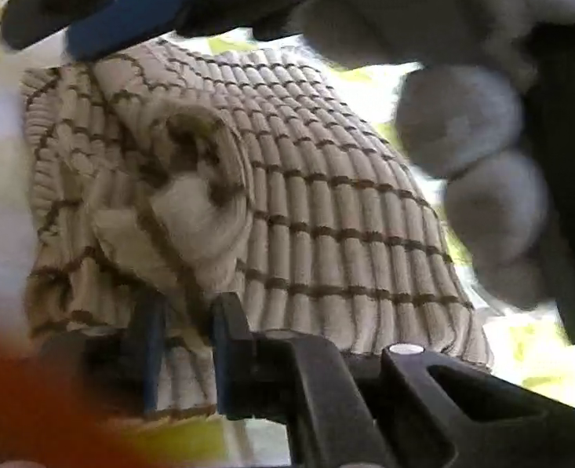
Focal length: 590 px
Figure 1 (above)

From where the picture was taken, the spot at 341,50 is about 12.8 cm away.
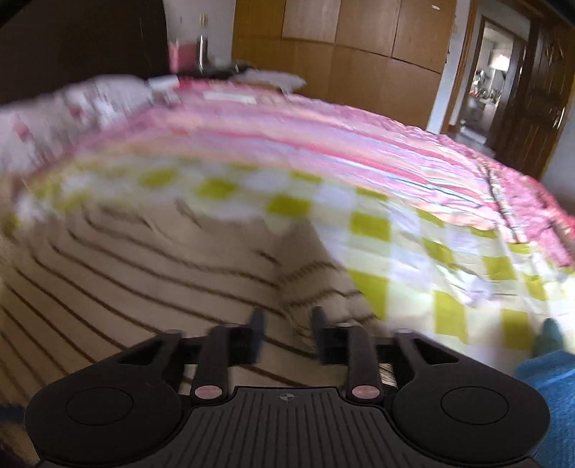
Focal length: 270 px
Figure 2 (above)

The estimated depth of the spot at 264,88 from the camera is 105.6 cm.
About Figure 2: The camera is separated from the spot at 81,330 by 18.1 cm.
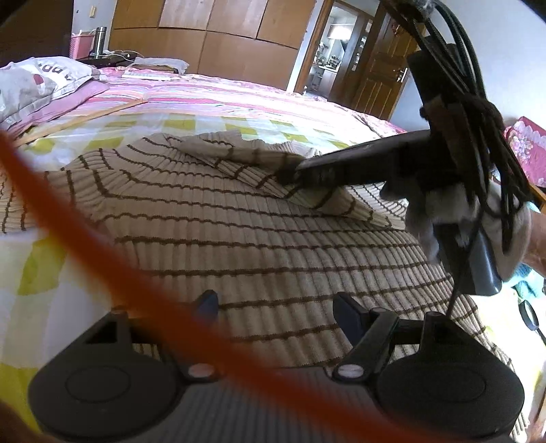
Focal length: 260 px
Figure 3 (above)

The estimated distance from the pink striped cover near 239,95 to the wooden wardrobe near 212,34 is 149.8 cm.
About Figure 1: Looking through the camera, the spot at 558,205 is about 9.6 cm away.
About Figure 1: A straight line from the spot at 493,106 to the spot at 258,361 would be 6.2 cm long.
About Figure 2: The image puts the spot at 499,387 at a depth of 4.6 cm.
